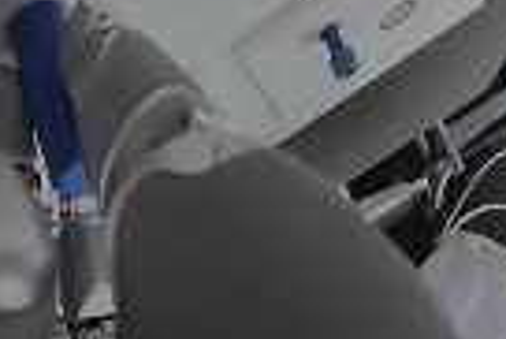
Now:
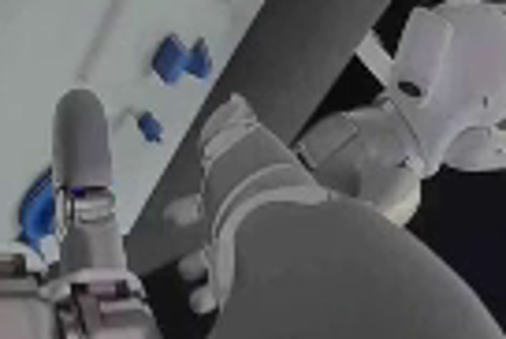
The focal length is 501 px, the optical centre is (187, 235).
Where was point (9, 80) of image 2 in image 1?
hidden
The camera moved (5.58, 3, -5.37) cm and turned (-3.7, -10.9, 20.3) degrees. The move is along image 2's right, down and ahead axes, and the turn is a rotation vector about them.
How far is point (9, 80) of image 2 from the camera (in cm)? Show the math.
In image 1: hidden, so can't triangulate
Depth by eye ≈ 23.1 cm
